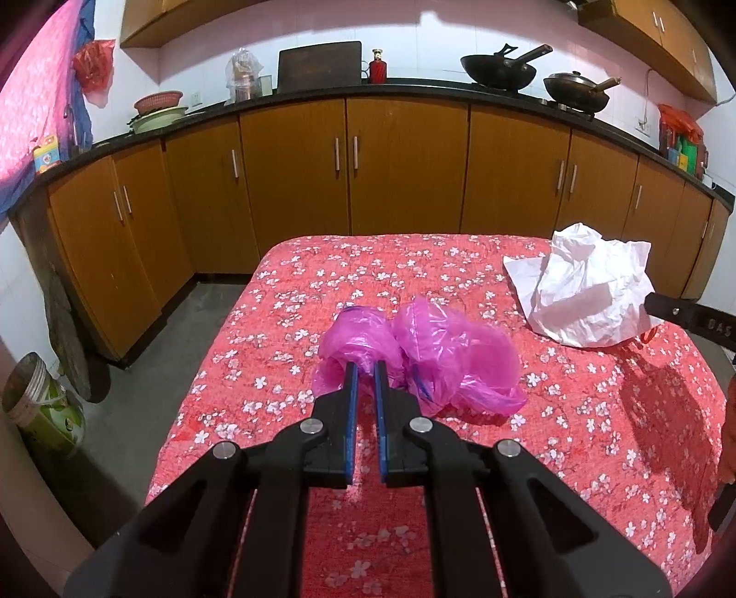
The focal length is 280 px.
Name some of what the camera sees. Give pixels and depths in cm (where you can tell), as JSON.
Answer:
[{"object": "bucket", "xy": [41, 405]}, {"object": "red floral tablecloth", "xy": [529, 439], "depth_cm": 14.2}, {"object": "crumpled pink plastic bag", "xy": [427, 354], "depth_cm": 12.8}]

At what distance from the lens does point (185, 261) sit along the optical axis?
1084 mm

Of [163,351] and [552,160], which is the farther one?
[163,351]

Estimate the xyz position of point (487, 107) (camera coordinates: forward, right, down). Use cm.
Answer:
(68.0, 37.3, -59.7)

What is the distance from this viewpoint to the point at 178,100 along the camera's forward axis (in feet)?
3.332

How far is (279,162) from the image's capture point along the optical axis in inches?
33.74

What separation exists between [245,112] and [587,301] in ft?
3.422

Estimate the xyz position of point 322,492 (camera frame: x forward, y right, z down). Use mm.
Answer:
(125, -24, 104)

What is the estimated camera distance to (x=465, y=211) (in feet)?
2.956

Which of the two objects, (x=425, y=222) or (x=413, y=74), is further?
(x=413, y=74)

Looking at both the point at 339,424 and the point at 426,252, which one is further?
the point at 426,252

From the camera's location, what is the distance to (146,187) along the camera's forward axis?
2.572ft

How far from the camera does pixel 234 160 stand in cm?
85.7

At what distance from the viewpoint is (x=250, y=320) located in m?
0.245

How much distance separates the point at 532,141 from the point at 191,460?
3.532 feet

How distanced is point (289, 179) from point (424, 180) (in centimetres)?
45.8

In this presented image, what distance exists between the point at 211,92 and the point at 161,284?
115.4 cm

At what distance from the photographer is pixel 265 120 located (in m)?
0.767
